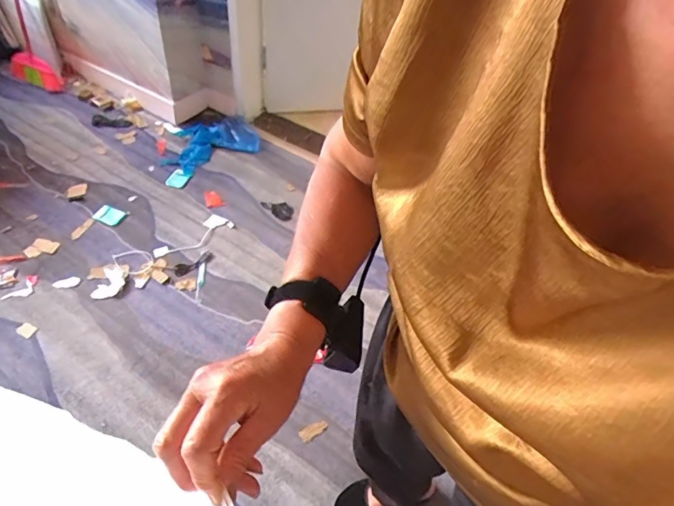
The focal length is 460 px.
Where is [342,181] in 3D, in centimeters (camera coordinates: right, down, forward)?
(0.4, -6.6, 42.3)

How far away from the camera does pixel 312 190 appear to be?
444 millimetres

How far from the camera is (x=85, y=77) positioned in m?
2.195

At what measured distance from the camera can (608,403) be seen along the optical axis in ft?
0.635

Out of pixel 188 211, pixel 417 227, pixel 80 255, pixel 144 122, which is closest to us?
pixel 417 227

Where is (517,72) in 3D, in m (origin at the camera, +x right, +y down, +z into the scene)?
(0.073, -0.074, 0.194)

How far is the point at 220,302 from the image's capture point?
4.758ft

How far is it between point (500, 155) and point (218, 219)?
1.602 meters

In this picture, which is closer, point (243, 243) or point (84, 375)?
point (84, 375)

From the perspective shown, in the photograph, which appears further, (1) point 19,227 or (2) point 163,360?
(1) point 19,227

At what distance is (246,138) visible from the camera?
2.087 metres

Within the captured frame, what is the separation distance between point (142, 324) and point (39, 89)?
1.495m

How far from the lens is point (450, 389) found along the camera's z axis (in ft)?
0.994

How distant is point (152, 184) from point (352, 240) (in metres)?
1.595

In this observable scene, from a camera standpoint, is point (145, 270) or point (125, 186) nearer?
point (145, 270)

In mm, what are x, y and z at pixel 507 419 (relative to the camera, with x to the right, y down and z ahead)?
(82, 81, 230)

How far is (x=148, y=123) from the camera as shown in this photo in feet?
6.909

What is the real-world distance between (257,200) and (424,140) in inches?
63.81

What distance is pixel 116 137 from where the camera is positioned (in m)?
1.990

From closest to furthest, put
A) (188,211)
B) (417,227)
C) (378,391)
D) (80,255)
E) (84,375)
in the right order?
1. (417,227)
2. (378,391)
3. (84,375)
4. (80,255)
5. (188,211)

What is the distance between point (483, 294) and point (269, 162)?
1805 mm

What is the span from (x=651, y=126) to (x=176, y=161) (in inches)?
76.59

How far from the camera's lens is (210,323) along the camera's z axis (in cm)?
139.8
